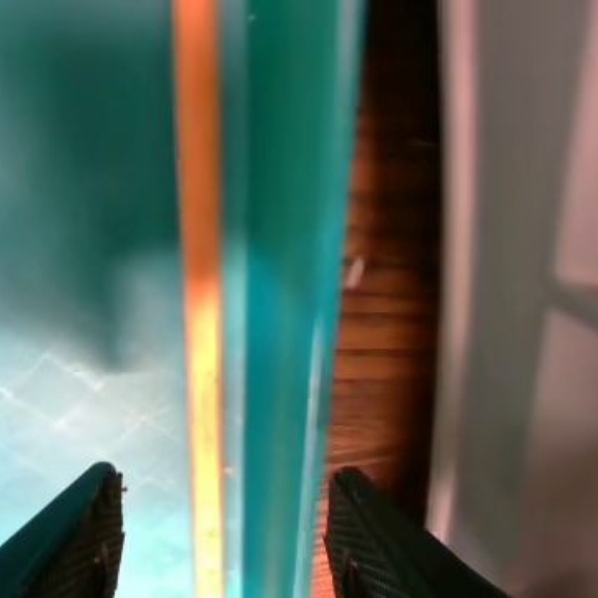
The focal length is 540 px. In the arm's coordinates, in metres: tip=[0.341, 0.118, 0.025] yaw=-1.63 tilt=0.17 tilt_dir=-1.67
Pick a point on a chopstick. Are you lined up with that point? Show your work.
Chopstick: at (200, 299)
Where the gripper would land: (201, 400)
Error right in the image ≈ 0.000 m
Error up in the image ≈ 0.025 m
Image right, in the arm's axes = (cos(yaw), sin(yaw)) = (cos(-1.63), sin(-1.63)) = (-0.059, -0.998)
Image up, in the arm's axes = (-sin(yaw), cos(yaw)) = (0.998, -0.059)
Move = error right × image right + error up × image up = 0.000 × (-0.059, -0.998) + 0.025 × (0.998, -0.059) = (0.025, -0.001) m
New position = tip + move = (0.341, 0.118) + (0.025, -0.001) = (0.366, 0.117) m
Distance to move = √(0.025² + (-0.001)²) = 0.025 m
Lined up (within 0.02 m)? 0.025 ≥ 0.02, so no
